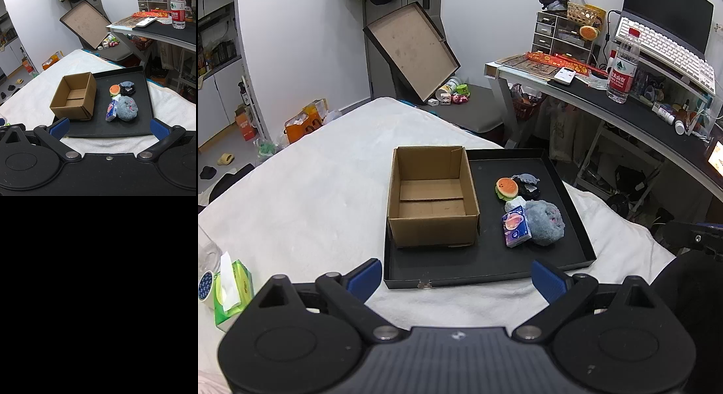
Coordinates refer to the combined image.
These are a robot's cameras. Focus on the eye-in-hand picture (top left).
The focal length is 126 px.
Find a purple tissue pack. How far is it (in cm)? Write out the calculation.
Position in the image: (111, 110)
Edge pixels: (109, 121), (114, 99)
Size in pixels = √((114 - 109)² + (121 - 99)²) = 23 px
Physical size ≈ 8.6 cm
Distance = focal length × physical size / size in pixels = 126 × 8.6 / 23 = 47.1 cm
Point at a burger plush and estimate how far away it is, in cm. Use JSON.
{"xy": [114, 89], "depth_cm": 54.1}
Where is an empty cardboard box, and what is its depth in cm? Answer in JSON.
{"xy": [73, 97], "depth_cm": 59.8}
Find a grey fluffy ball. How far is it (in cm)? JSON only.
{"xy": [126, 108], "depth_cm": 42.7}
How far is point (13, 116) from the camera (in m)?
0.630
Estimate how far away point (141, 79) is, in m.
0.586
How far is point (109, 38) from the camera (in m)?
1.051
